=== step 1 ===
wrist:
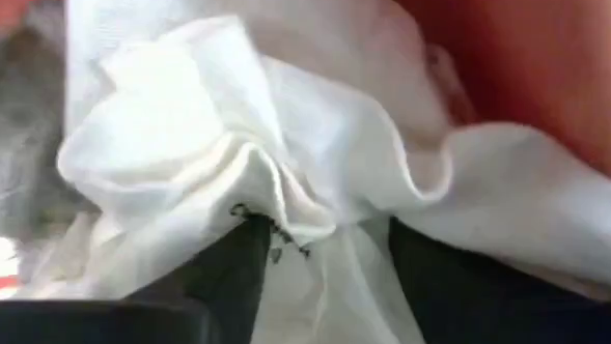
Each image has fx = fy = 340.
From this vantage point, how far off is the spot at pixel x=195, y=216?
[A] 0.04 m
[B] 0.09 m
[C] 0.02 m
B

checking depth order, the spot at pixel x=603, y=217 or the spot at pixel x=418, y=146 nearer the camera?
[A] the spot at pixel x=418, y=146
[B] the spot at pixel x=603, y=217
B

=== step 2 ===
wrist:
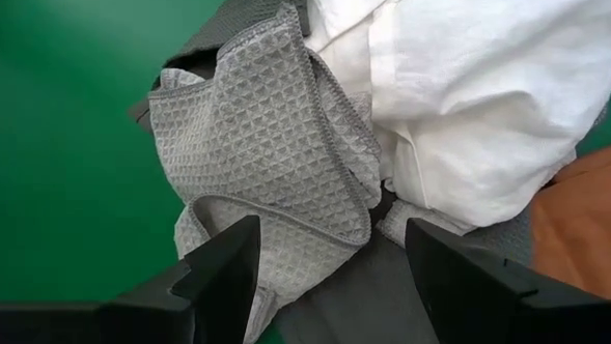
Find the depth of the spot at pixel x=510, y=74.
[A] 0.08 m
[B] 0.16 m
B

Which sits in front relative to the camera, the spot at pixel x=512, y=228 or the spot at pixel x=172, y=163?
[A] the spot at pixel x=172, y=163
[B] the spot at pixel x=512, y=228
B

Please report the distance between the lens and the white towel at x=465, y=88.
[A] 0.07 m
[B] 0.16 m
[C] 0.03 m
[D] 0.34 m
B

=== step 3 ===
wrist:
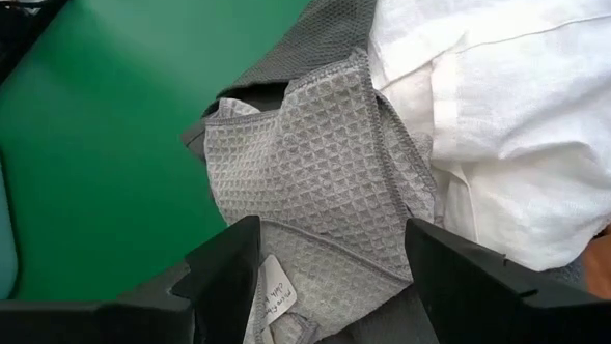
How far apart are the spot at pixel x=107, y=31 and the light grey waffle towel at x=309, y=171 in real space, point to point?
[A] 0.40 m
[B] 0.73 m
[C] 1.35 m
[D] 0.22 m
A

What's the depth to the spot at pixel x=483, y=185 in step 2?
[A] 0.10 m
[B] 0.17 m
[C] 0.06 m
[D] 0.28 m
B

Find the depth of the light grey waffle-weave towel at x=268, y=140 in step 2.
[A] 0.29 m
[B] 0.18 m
B

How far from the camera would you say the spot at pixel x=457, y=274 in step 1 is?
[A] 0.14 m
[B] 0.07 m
B

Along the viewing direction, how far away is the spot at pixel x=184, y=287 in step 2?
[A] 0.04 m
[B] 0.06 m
B

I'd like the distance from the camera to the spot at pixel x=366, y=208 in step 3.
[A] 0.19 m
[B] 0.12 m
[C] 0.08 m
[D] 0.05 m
A

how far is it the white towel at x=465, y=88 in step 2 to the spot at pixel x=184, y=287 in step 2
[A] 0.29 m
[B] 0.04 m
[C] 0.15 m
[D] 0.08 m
C

